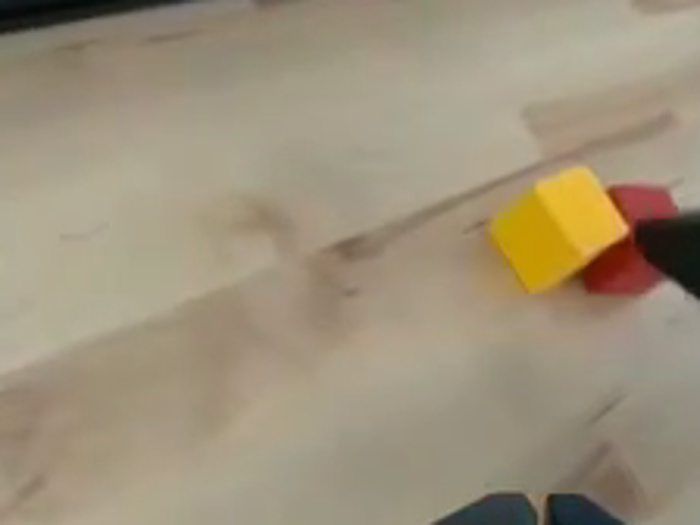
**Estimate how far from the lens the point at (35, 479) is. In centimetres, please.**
25.2 cm

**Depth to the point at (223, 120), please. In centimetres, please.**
33.4 cm

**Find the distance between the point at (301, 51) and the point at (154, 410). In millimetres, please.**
148 mm

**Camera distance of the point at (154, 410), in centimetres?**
27.5 cm

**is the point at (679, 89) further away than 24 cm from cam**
yep

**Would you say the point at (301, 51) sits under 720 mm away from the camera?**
yep

